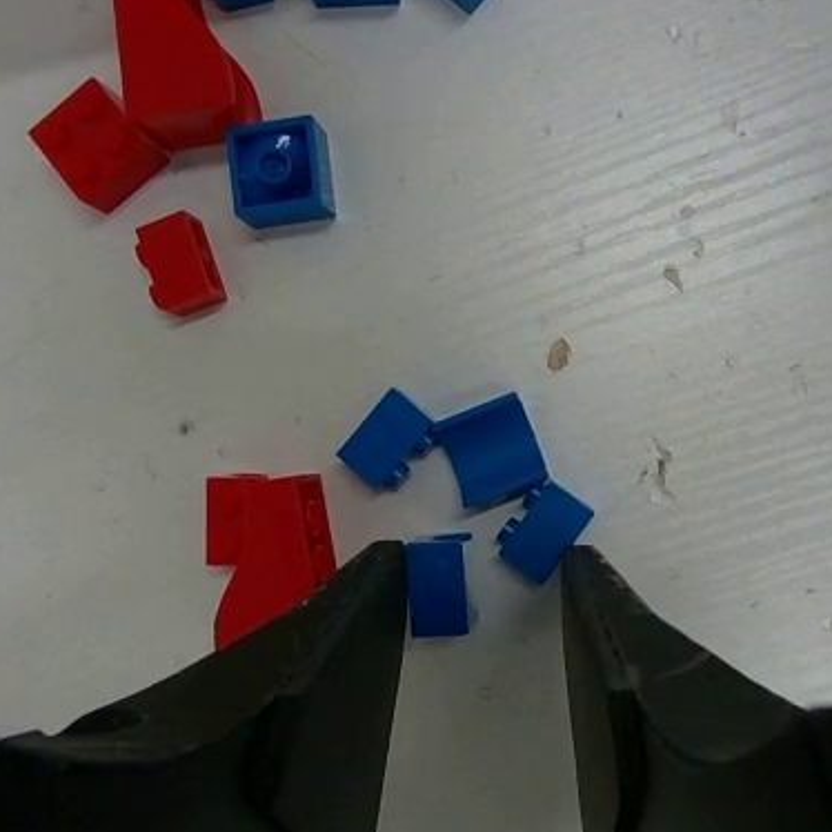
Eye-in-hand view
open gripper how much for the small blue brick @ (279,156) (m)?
~0.017 meters

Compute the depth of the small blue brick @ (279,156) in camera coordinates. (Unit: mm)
~150 millimeters

